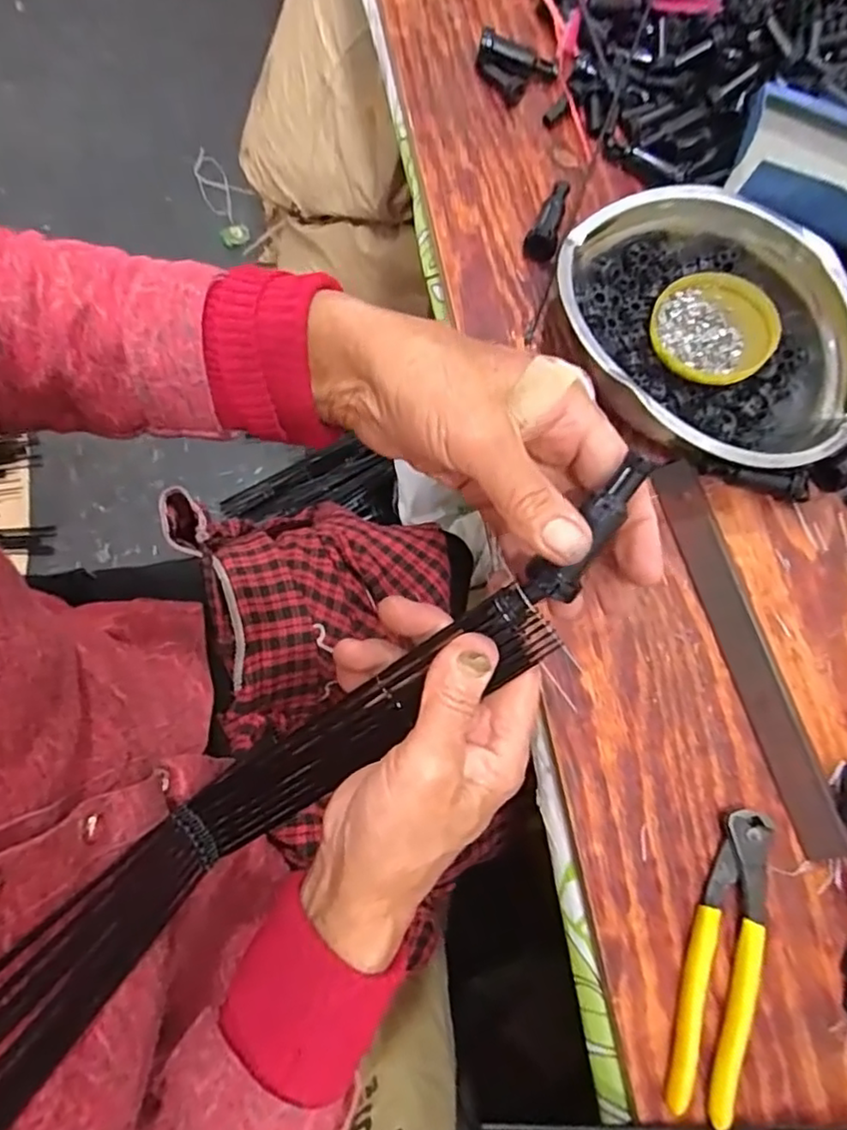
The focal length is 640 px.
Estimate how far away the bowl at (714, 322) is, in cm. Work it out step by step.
Edges: (648, 329), (781, 329)
Physical span: about 9.4 cm
Span in the image = 781 - 648 = 133 px
Depth = focal length * physical span / span in the image = 640 * 9.4 / 133 = 45.2 cm
